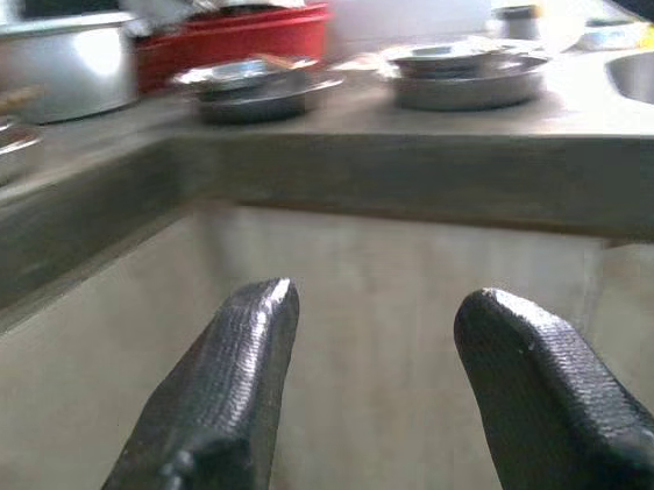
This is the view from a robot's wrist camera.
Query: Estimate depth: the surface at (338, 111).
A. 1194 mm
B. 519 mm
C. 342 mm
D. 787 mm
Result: B
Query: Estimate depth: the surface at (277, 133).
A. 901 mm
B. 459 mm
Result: B
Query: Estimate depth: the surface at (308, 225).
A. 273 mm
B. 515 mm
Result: B
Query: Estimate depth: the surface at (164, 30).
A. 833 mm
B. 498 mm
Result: A
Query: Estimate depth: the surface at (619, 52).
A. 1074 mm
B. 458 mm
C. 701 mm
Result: C
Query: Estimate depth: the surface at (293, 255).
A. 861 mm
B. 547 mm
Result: B
